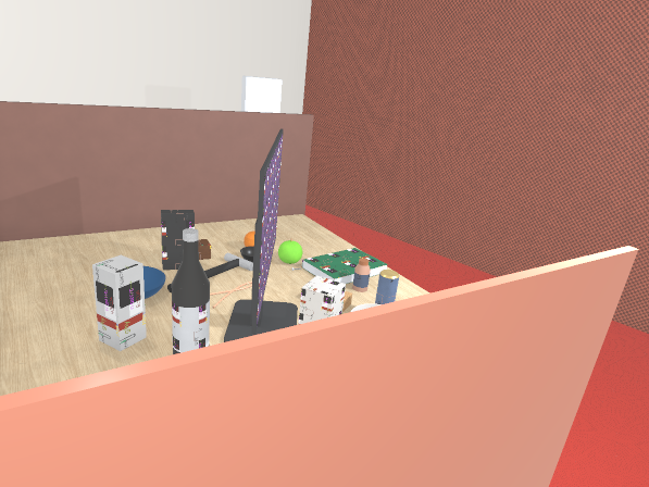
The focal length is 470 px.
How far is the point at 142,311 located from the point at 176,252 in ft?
1.250

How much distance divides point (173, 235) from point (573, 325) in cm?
107.3

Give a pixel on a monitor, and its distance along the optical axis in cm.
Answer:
[272, 309], 124.8 cm

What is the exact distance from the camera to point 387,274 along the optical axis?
1.233 metres

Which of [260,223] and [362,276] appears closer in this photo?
[260,223]

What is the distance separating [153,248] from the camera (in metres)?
1.565

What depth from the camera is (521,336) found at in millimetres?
812

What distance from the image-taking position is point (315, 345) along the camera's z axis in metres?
0.544

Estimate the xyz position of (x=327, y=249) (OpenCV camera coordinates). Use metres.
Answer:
(0.012, 0.022, 1.716)

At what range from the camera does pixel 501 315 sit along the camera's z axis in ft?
2.459

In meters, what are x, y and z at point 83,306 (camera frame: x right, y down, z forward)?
(-0.612, 0.158, 1.188)

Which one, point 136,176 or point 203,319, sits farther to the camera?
point 136,176

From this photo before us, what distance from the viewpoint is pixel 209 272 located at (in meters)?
1.389

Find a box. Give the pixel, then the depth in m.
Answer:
(174, 236), 1.393 m

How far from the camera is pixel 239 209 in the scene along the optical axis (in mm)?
1903

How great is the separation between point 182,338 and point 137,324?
0.152m

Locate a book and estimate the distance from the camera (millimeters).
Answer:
[341,265], 1515 millimeters

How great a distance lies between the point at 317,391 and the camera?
0.575 metres

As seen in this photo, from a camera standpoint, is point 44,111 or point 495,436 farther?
point 44,111

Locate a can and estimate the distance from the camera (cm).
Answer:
(387, 287), 123.0 cm

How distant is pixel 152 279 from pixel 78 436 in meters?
0.935
